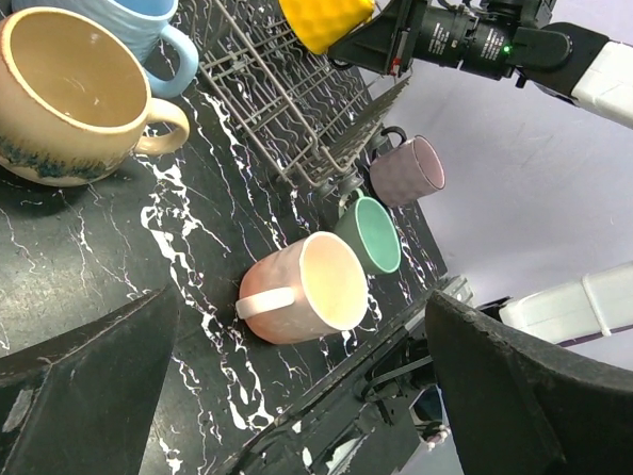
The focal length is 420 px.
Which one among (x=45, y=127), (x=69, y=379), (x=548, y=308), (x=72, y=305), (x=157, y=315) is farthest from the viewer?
(x=548, y=308)

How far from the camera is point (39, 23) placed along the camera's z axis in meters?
0.244

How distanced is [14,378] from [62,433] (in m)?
0.018

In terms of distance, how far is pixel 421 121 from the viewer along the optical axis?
766 mm

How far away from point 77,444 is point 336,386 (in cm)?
38.7

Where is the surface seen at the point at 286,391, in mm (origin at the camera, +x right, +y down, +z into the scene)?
(-29, 145, 390)

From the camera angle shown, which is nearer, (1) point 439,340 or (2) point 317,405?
(1) point 439,340

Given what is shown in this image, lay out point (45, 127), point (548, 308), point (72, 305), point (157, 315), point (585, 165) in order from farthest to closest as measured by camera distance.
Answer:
point (585, 165) → point (548, 308) → point (72, 305) → point (45, 127) → point (157, 315)

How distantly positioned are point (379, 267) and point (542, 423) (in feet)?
1.307

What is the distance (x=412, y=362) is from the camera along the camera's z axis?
51.7cm

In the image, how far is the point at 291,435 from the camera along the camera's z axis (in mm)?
379

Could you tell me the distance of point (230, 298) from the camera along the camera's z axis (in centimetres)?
37.9

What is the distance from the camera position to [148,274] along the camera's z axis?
0.327 m

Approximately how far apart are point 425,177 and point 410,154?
3.9 cm

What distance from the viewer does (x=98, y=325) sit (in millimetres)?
103

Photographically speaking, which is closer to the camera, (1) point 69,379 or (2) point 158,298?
(1) point 69,379

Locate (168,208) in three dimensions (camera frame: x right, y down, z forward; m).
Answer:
(-0.129, -0.026, 0.362)

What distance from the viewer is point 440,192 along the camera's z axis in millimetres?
772

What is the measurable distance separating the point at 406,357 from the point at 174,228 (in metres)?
0.340

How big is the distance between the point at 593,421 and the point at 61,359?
94mm

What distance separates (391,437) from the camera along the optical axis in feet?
1.580

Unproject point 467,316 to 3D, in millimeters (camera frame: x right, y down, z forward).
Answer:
(41, 21, 113)

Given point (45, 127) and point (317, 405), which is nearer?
point (45, 127)
